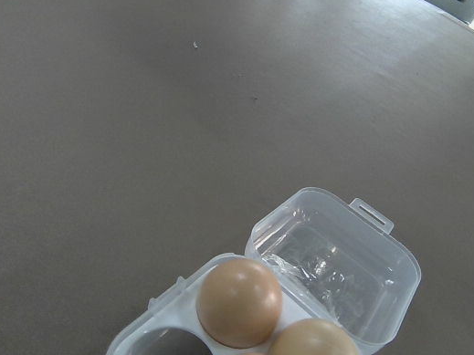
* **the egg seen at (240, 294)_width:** 4.0 centimeters.
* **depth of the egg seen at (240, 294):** 19.4 centimeters.
